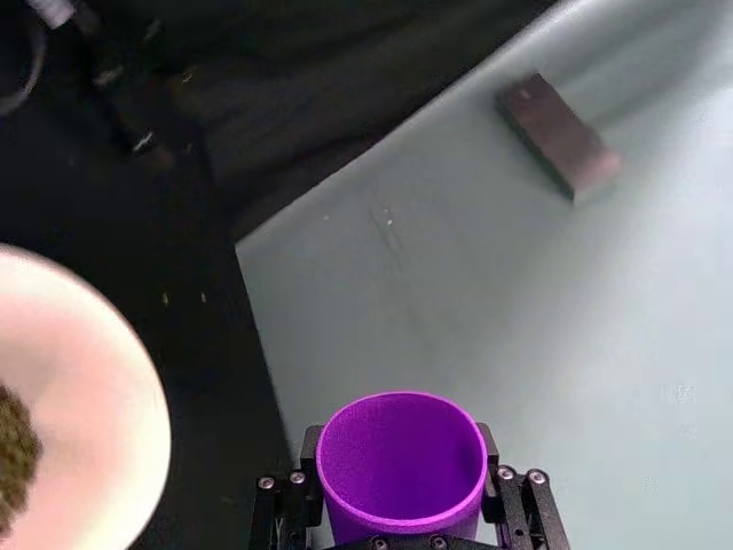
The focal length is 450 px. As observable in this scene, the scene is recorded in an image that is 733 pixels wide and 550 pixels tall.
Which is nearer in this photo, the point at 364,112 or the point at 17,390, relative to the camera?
the point at 17,390

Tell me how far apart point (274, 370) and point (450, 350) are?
33.6cm

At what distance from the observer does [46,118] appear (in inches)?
14.88

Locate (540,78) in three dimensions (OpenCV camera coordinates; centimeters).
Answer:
(32.4, -36.7, 83.2)

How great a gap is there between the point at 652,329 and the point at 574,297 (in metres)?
0.114

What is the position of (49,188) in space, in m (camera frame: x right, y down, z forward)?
(-0.243, -0.067, 0.343)

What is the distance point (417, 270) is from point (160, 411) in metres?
0.627

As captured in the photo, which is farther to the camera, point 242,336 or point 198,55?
point 198,55

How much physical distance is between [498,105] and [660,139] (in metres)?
0.286

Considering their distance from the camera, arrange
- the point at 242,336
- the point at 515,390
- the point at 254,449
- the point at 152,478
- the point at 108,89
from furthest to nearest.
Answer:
the point at 515,390 > the point at 242,336 > the point at 254,449 > the point at 108,89 > the point at 152,478

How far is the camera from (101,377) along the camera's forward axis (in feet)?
0.748

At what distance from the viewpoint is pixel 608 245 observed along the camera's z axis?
71.8 centimetres

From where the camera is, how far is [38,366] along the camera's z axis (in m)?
0.221

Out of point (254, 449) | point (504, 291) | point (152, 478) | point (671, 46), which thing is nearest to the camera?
point (152, 478)

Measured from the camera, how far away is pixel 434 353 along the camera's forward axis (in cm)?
75.4

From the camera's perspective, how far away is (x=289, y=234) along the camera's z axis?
953 mm

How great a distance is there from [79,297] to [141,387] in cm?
5.4

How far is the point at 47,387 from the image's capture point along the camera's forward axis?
0.224m

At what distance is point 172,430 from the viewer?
1.115ft

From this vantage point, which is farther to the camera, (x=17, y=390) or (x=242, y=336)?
(x=242, y=336)

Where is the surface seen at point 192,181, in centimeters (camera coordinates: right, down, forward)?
(-22.3, -12.1, 57.9)

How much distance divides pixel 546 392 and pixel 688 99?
1.824ft

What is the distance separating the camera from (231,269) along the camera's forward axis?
55.2 cm
